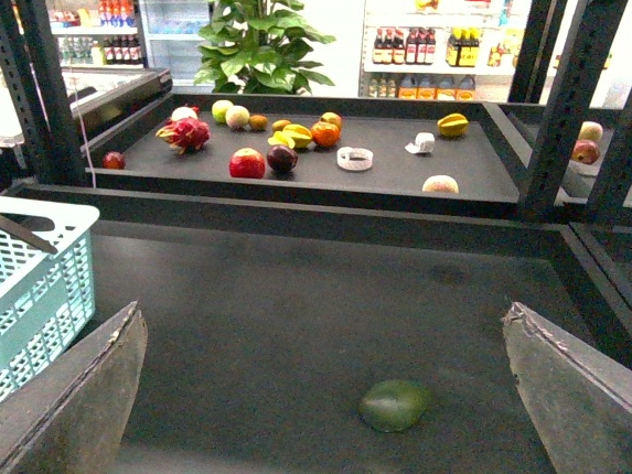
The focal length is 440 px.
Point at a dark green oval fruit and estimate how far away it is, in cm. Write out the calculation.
Pixel: (395, 404)
Endpoints: (373, 429), (411, 382)
Span in the image = sqrt((411 - 373)^2 + (429 - 382)^2) = 60 px
Actual span ≈ 7.5 cm
Distance from the camera = focal length * actual span / span in the image = 440 * 7.5 / 60 = 55.0 cm
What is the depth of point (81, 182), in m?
1.044
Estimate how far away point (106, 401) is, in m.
0.080
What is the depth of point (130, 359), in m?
0.089
